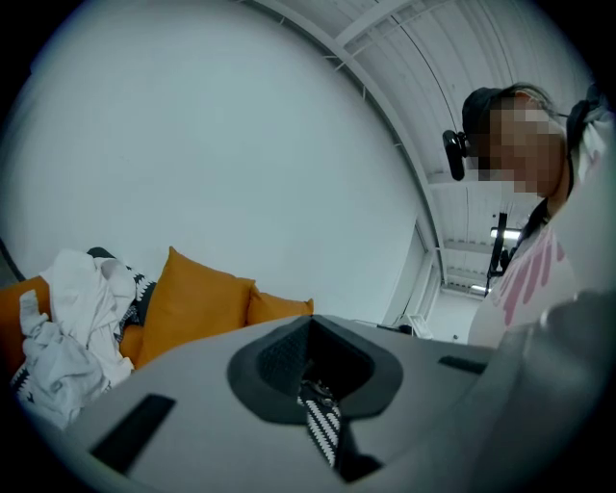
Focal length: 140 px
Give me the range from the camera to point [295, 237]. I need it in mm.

~817 millimetres.

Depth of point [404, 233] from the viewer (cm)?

~167.0 centimetres.

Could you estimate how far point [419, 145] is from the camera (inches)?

~56.3 inches.

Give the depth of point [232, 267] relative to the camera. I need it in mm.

~636 millimetres.

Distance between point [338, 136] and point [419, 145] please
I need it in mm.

~1411 millimetres.

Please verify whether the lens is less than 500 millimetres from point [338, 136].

No.

